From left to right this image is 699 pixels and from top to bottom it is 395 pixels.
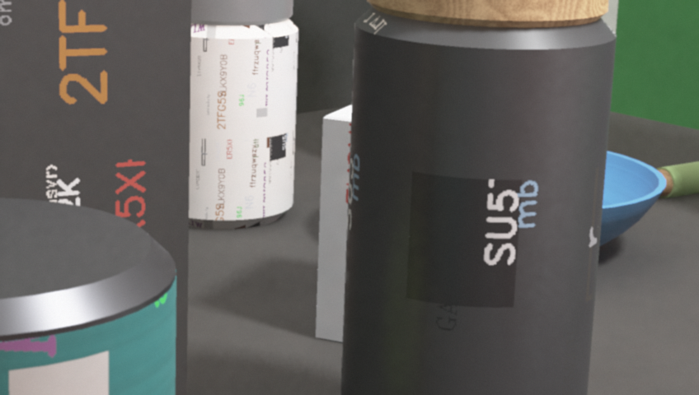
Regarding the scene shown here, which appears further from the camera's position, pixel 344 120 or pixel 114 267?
pixel 344 120

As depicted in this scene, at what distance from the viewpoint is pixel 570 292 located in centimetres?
43.0

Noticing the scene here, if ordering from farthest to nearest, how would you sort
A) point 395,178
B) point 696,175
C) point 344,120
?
point 696,175 > point 344,120 > point 395,178

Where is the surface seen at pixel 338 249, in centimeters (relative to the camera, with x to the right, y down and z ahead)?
(-0.4, 1.9, 55.8)

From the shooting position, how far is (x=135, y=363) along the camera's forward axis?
23.6 cm

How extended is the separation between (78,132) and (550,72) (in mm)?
127

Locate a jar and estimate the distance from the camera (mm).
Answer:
(241,112), 689 mm

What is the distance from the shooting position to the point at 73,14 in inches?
16.26

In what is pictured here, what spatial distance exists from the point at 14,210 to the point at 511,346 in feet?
0.621

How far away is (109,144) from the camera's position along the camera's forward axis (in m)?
0.426

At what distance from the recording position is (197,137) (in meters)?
0.691

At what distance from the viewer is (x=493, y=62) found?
40.3 centimetres

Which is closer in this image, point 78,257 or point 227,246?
point 78,257

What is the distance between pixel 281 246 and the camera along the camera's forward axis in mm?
684

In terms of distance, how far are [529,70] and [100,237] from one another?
0.178 metres

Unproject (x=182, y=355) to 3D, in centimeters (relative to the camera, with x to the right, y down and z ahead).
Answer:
(-4.8, 4.6, 45.1)

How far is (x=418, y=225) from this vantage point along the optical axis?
0.419m

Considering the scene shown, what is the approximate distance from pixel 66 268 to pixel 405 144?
0.621ft
